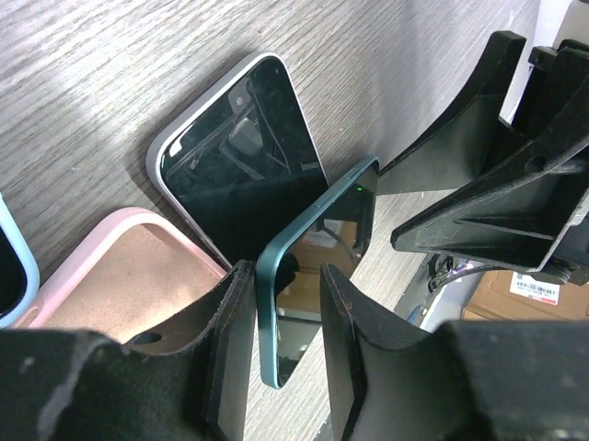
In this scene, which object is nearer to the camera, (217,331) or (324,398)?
(217,331)

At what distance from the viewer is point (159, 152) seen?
0.117 m

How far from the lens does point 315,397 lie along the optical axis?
0.290m

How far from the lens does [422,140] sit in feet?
0.765

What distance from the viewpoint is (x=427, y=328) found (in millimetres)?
503

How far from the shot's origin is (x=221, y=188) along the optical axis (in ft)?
0.462

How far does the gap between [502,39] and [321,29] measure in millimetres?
112

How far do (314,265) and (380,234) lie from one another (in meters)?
0.146

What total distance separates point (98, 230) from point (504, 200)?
0.608ft

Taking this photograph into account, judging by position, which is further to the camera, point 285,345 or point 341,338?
point 285,345

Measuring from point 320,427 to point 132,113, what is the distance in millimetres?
306

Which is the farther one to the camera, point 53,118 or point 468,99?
point 468,99

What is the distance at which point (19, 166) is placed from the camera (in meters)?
0.097

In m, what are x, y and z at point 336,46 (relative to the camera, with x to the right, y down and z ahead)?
(0.021, -0.090, 0.183)

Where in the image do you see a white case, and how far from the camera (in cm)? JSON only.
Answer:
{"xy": [239, 156], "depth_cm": 14.3}

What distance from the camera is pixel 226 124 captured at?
13.3cm

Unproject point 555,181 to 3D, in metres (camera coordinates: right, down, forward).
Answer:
(0.128, -0.020, 0.176)

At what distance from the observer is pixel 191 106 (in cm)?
12.7
